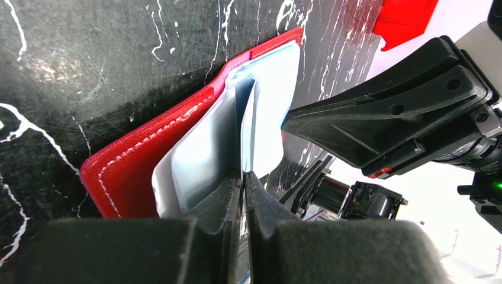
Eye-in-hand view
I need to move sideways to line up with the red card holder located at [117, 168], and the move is 4.1 centimeters to the left.
